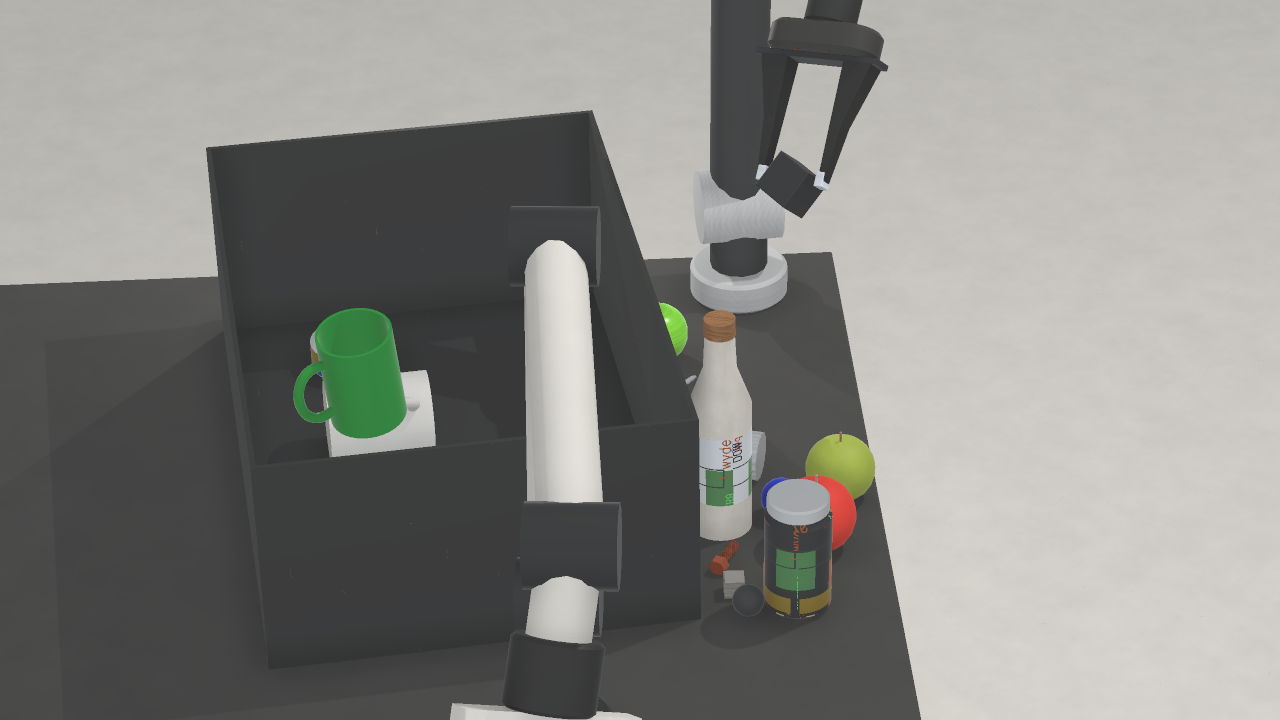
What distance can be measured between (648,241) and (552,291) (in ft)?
7.656

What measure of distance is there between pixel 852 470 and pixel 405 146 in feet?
1.982

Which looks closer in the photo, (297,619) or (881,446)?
(297,619)

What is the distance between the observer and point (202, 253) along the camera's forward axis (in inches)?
200.59

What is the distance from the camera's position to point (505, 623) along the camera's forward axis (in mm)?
3149

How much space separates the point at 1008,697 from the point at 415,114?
172.0cm

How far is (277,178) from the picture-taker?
3.543 m

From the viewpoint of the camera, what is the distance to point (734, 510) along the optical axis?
3275 mm

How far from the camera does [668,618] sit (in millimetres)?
3178

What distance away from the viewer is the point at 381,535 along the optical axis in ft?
10.086

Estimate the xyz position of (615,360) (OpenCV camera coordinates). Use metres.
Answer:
(-0.025, 0.001, 3.558)

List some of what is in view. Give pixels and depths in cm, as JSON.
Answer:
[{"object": "block", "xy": [732, 582], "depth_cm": 320.1}]

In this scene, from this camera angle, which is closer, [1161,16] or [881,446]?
[881,446]

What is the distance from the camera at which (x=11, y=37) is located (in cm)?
570.9

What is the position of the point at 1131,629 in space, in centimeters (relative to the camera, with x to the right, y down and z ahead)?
(61.0, 33.5, 427.0)

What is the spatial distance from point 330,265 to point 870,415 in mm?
1271

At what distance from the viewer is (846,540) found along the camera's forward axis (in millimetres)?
3261

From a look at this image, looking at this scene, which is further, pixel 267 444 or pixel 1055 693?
pixel 1055 693
